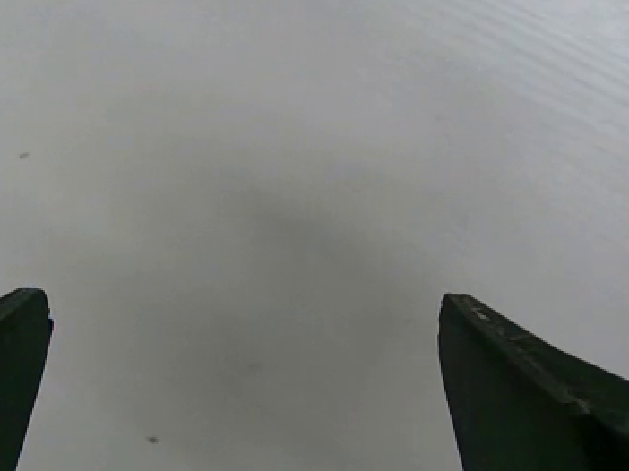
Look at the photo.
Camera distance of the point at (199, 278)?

32.5 centimetres

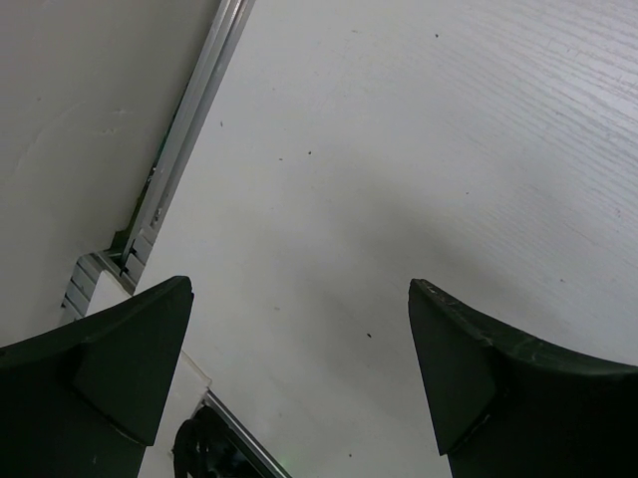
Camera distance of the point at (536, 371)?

6.3 centimetres

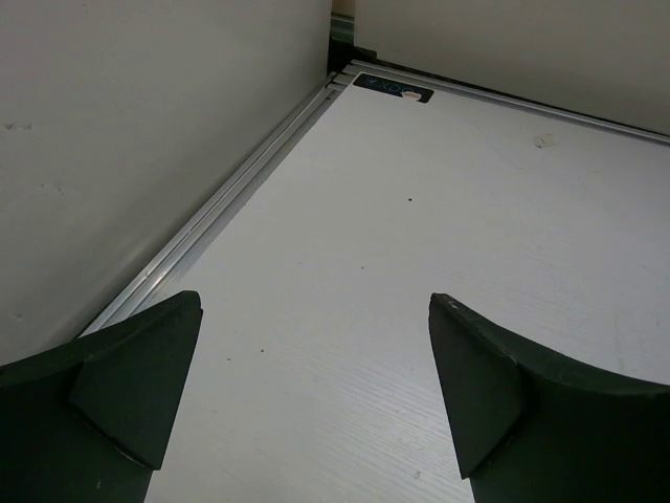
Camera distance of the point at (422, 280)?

37.8 centimetres

